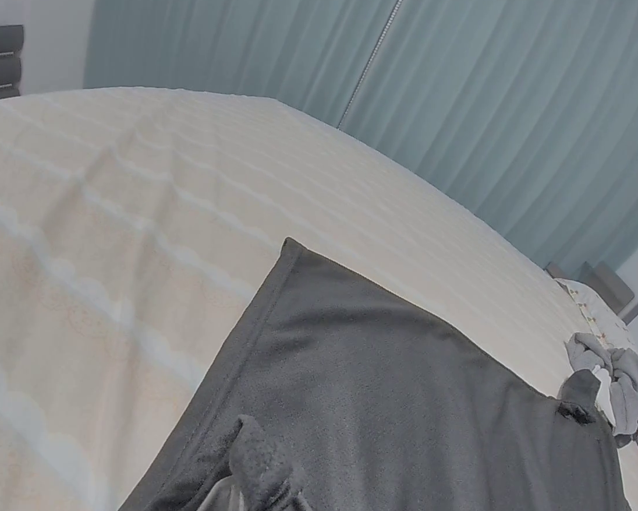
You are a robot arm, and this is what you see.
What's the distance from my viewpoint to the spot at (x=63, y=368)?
It's roughly 10.1cm from the lens.
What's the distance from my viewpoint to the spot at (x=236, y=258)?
It's roughly 23.6cm from the lens.
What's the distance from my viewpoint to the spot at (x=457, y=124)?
It's roughly 139.4cm from the lens.
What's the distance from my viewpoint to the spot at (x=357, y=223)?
It's roughly 42.6cm from the lens.
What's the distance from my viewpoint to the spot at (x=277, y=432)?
It's roughly 13.0cm from the lens.
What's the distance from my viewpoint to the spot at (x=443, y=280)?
It's roughly 42.1cm from the lens.
